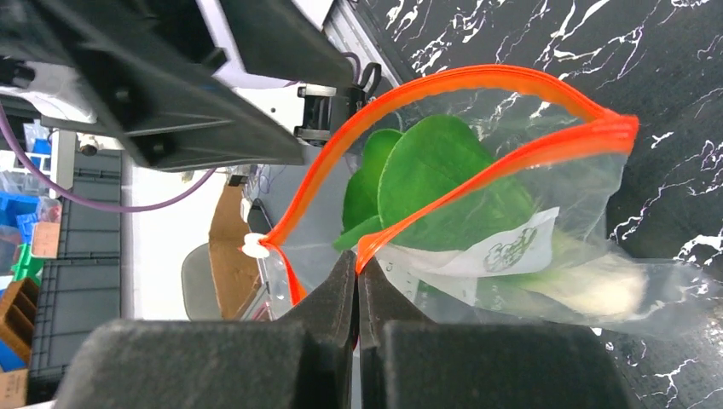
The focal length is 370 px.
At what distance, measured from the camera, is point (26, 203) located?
2.18 metres

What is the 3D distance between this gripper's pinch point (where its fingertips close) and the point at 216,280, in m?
1.31

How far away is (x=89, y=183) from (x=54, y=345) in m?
1.03

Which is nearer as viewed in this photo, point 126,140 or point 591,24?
point 126,140

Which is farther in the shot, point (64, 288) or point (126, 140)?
point (64, 288)

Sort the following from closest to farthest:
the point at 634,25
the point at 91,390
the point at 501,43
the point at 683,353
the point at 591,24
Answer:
the point at 91,390, the point at 683,353, the point at 634,25, the point at 591,24, the point at 501,43

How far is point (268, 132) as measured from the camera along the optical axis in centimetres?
15.9

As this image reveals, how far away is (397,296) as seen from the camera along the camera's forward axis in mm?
96

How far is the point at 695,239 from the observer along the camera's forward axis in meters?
0.26

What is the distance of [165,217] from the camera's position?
2196mm

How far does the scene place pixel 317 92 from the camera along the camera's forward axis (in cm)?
43.7

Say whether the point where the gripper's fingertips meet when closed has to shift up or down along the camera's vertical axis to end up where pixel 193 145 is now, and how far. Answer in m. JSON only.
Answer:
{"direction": "up", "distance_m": 0.050}

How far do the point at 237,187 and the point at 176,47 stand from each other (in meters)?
1.03

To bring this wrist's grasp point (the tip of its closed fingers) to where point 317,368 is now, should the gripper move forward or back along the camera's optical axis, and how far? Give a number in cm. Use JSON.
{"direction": "back", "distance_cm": 10.2}

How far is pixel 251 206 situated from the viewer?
0.92m

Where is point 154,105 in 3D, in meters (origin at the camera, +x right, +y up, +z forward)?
(-0.092, 0.046, 0.163)

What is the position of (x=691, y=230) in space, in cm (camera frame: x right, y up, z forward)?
(23.7, -1.6, 26.4)

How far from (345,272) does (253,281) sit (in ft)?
4.45

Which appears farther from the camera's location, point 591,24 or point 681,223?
point 591,24

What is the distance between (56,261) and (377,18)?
2.25 meters

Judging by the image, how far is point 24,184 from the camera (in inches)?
88.36

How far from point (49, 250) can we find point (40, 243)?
0.210 feet

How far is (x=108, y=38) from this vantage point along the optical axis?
0.426ft

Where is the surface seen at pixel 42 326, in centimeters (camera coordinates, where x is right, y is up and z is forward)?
(-153.7, -56.9, 175.7)

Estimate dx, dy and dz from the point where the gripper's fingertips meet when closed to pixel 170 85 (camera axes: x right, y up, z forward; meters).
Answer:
(-0.077, 0.069, 0.001)

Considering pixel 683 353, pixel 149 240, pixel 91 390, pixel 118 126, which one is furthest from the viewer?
pixel 149 240
